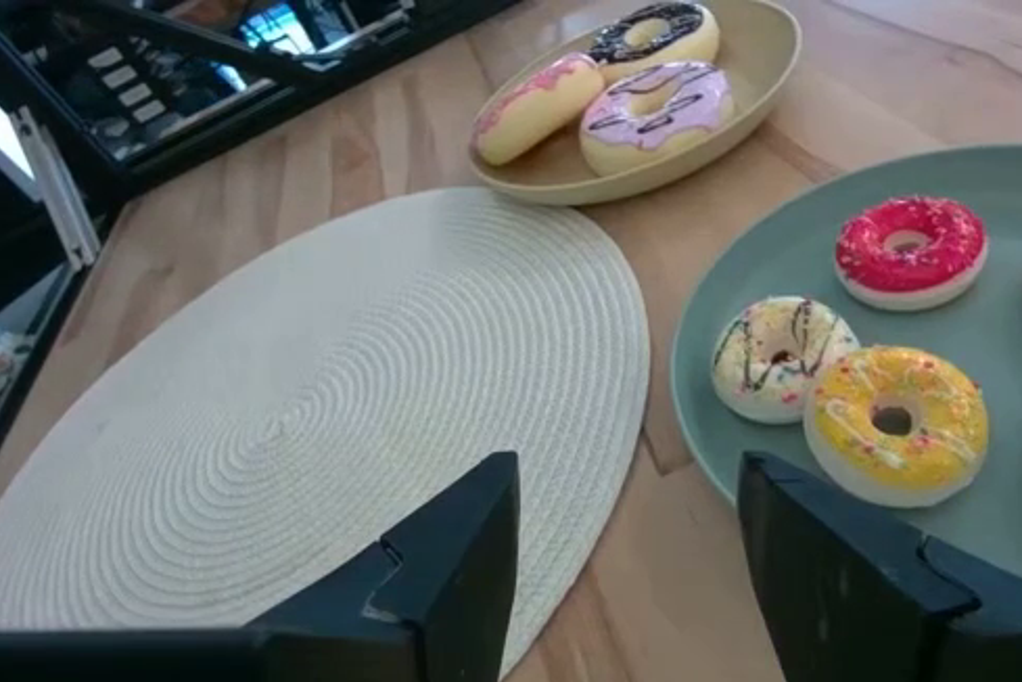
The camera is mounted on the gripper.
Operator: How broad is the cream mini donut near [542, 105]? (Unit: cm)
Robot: Approximately 2.9 centimetres.
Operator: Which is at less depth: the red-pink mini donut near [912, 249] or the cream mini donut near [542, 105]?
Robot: Pretty sure it's the red-pink mini donut.
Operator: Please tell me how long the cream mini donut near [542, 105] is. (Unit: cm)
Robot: Roughly 7.9 centimetres.
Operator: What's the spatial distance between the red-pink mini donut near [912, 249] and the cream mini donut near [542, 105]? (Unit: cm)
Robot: Close to 20.5 centimetres.
